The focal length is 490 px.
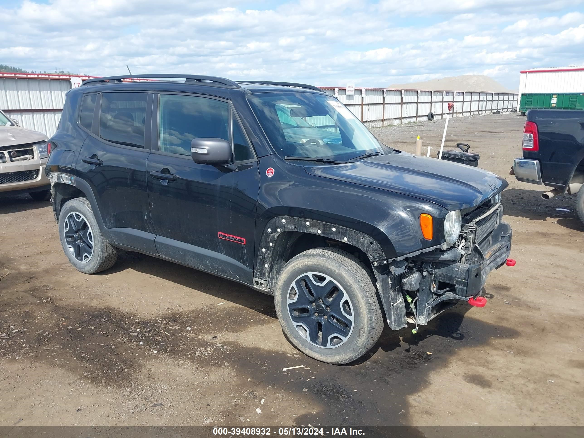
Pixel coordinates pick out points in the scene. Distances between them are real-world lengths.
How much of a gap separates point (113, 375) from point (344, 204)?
209 cm

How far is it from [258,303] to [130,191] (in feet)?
5.38

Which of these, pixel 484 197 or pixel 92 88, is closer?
pixel 484 197

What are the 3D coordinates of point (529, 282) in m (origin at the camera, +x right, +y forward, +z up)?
(2.57, 5.35, -0.69)

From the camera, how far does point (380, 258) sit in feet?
10.7

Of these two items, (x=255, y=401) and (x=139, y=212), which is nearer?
(x=255, y=401)

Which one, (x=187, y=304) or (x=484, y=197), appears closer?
(x=484, y=197)

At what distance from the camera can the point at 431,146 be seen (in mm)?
19859

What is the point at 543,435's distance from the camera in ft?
9.70

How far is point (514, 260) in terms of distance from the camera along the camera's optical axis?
6043 mm

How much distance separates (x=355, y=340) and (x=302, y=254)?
2.39ft

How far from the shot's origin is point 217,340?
415 cm

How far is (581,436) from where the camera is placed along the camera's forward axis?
2928 mm

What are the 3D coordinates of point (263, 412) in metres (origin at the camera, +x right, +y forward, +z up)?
(-0.18, 3.18, -1.24)

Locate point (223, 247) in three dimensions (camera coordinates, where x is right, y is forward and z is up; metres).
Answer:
(-0.58, 4.14, -0.24)

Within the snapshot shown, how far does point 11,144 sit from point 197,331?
251 inches

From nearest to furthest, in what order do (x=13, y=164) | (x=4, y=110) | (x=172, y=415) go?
(x=172, y=415) → (x=13, y=164) → (x=4, y=110)

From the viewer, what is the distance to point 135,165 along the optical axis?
15.1ft

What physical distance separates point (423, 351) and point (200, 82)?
2.98 m

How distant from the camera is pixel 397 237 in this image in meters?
3.19

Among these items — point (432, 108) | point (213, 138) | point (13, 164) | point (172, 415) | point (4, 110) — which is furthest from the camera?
point (432, 108)

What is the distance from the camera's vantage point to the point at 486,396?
3.35 meters

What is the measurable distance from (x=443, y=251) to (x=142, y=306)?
2.98 metres
